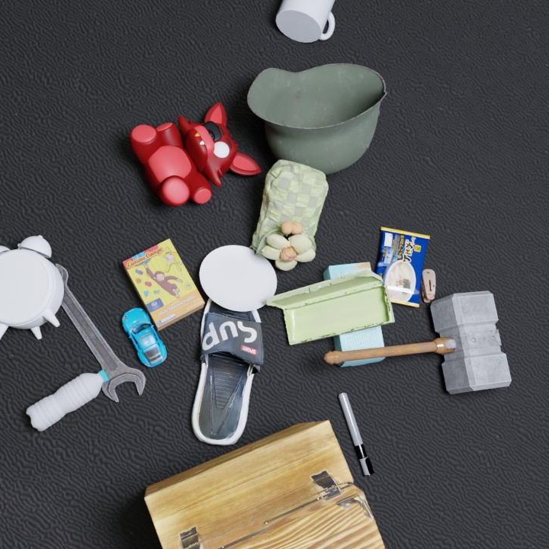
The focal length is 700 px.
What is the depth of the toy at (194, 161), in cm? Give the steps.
Opposite edges: (136, 157), (225, 108)
Real size across the line of sight ≈ 17.5 cm
Apparent size = √((225 - 136)² + (157 - 108)²) = 102 px
Distance = focal length · real size / apparent size = 700 · 17.5 / 102 = 120.1 cm
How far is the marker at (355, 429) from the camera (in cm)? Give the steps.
Opposite edges: (340, 393), (369, 475)
Real size across the line of sight ≈ 14.7 cm
Apparent size = √((369 - 340)² + (475 - 393)²) = 87 px
Distance = focal length · real size / apparent size = 700 · 14.7 / 87 = 118.3 cm
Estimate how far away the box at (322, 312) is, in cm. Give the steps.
Opposite edges: (284, 321), (386, 294)
Real size across the line of sight ≈ 17.3 cm
Apparent size = √((386 - 284)² + (321 - 294)²) = 106 px
Distance = focal length · real size / apparent size = 700 · 17.3 / 106 = 114.2 cm
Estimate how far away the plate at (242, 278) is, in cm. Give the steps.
Opposite edges: (199, 279), (277, 279)
Real size across the line of sight ≈ 13.4 cm
Apparent size = 277 - 199 = 78 px
Distance = focal length · real size / apparent size = 700 · 13.4 / 78 = 120.3 cm
